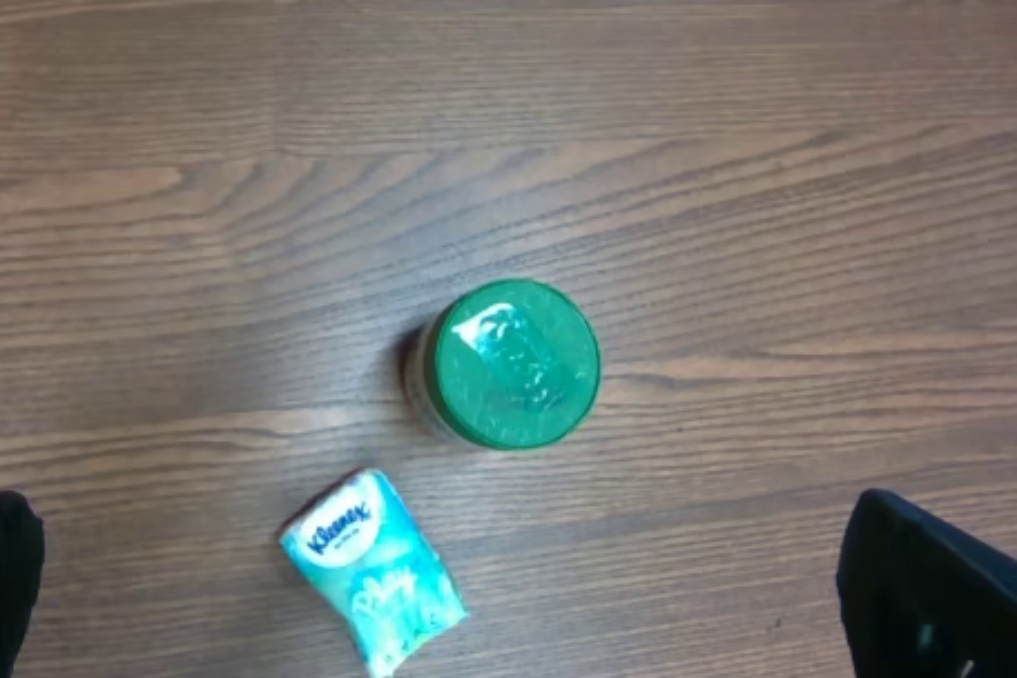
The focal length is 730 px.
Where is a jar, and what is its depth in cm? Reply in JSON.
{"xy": [502, 357], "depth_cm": 27.2}
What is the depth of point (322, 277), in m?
0.35
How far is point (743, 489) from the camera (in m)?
0.37
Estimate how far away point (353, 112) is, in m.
0.38
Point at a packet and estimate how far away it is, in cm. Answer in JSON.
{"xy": [360, 551], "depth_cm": 30.1}
